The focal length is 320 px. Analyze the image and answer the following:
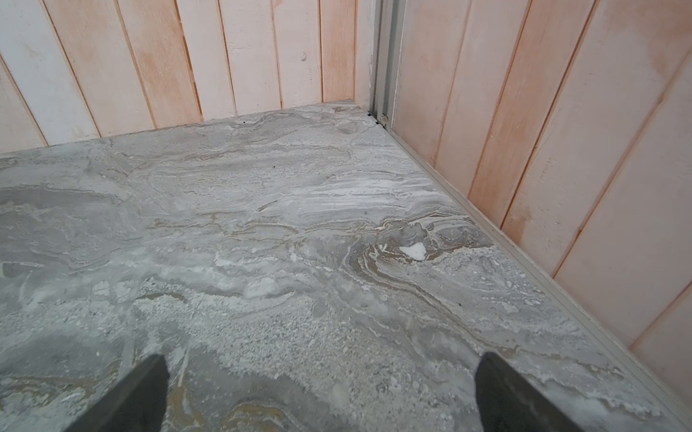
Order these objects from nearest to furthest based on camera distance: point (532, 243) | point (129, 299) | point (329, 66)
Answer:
point (129, 299)
point (532, 243)
point (329, 66)

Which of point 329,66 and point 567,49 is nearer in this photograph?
point 567,49

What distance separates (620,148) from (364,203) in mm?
203

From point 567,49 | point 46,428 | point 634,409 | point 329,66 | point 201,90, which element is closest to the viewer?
point 46,428

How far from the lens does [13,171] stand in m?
0.34

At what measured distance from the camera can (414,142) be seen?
0.49 m

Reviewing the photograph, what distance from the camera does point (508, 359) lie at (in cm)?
21.6

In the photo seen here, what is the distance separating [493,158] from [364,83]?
0.24 meters

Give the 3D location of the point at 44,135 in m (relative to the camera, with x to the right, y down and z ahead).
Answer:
(-0.400, -0.101, 0.382)

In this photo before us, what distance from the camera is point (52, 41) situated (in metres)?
0.33

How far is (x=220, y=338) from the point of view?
214 millimetres

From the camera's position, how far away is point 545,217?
1.055 ft

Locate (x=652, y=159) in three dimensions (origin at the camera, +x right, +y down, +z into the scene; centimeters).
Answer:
(21.0, -3.8, 23.5)

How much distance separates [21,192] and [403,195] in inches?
16.25

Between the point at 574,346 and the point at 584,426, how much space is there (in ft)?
0.15

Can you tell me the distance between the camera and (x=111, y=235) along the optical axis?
0.28m

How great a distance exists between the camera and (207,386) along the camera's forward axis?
19.3 centimetres

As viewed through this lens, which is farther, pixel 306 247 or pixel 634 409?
pixel 306 247

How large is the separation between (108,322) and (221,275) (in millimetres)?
80

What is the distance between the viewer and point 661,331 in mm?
256

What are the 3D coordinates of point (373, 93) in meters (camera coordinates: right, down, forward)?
(0.043, -0.189, 0.511)

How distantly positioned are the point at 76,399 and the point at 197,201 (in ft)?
0.58
